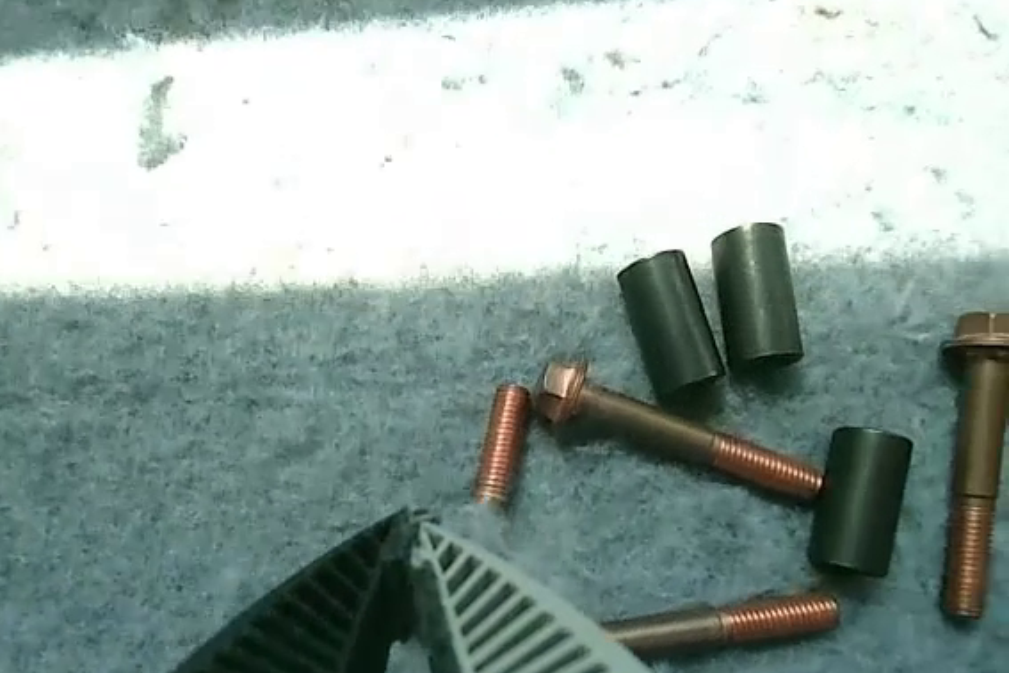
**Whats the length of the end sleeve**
around 1.3 in

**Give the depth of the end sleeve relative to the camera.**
around 7.5 in

